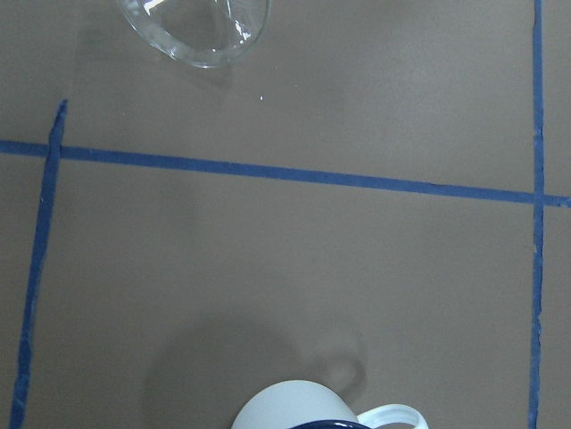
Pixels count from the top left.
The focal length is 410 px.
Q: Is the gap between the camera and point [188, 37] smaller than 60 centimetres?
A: yes
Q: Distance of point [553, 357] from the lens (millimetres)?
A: 354 millimetres
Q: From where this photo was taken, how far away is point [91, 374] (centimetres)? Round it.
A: 30 centimetres
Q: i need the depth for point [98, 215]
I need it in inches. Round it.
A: 12 inches
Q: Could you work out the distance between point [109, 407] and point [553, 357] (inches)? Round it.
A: 14 inches
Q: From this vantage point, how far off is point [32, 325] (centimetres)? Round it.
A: 29 centimetres
